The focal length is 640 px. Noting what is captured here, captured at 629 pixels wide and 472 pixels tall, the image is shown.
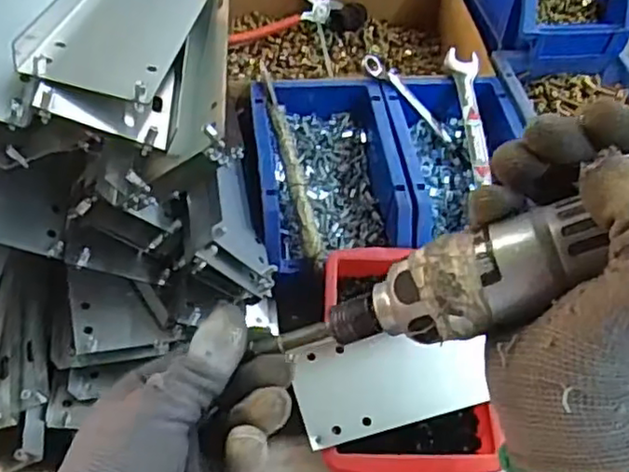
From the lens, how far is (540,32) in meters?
0.510

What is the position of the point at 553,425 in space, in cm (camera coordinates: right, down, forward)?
(8.5, 6.8, 22.5)

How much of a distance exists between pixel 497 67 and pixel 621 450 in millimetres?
377

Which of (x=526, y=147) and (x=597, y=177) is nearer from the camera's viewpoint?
(x=597, y=177)

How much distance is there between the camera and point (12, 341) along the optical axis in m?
0.371

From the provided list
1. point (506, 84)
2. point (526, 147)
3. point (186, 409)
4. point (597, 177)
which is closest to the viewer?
point (597, 177)

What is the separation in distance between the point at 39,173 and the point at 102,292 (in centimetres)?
8.0

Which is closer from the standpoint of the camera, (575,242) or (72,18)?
(575,242)

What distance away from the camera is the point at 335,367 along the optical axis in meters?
0.362

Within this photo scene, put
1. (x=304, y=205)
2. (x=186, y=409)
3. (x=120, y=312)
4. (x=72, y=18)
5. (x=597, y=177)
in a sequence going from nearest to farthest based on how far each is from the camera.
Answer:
(x=597, y=177) < (x=186, y=409) < (x=72, y=18) < (x=120, y=312) < (x=304, y=205)

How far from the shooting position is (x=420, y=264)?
0.826 ft

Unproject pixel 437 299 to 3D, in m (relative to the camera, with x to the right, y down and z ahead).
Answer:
(0.048, 0.025, 0.246)

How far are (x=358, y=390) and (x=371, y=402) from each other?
1.0cm

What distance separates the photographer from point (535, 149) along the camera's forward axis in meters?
0.247

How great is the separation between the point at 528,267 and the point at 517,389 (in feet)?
0.151

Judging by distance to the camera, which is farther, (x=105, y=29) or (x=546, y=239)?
(x=105, y=29)

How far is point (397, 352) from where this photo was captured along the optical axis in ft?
1.207

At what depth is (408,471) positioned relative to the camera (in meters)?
0.334

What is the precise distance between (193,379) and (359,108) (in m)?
0.302

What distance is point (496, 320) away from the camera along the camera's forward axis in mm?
244

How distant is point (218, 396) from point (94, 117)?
142 millimetres

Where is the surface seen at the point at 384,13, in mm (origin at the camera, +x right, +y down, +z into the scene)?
(72, -228, 654)

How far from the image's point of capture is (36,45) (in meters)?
0.323
